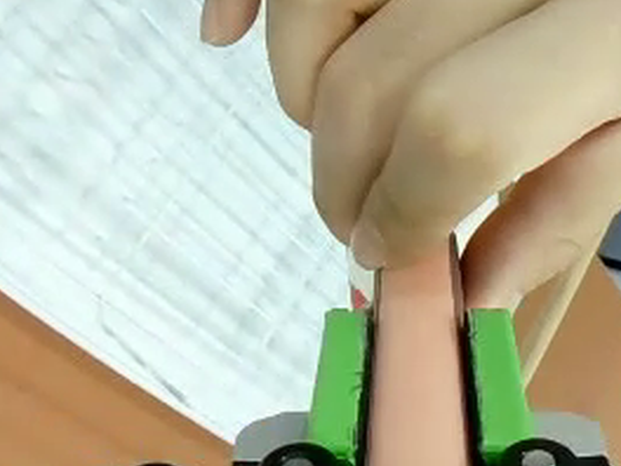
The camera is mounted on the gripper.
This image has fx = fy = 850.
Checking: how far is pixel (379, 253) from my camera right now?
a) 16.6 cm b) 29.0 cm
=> a
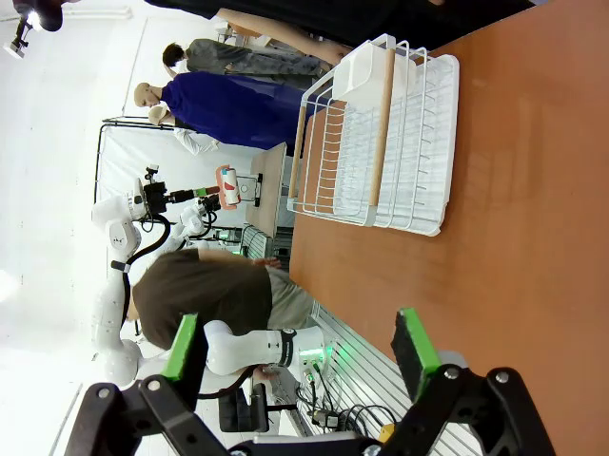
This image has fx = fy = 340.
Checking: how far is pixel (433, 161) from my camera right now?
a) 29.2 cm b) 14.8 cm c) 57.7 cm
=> c
